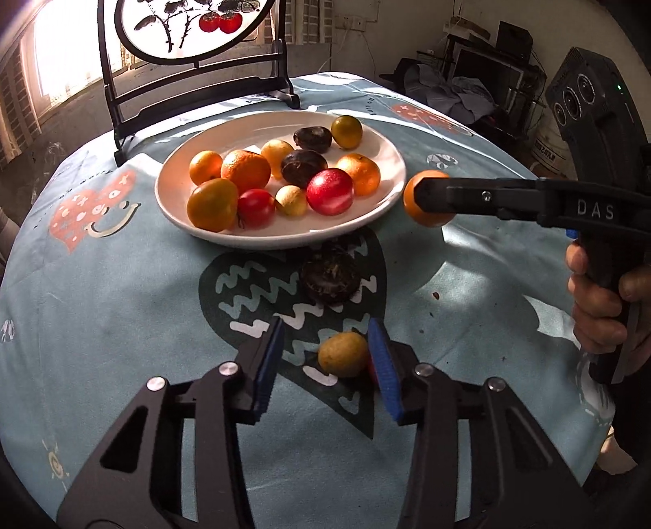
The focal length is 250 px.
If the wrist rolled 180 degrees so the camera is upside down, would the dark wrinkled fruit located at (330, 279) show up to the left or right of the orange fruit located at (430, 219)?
Right.
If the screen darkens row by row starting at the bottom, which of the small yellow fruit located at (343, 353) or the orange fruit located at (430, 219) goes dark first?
The small yellow fruit.
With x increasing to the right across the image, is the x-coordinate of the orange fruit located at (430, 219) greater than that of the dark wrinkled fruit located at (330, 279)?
Yes.
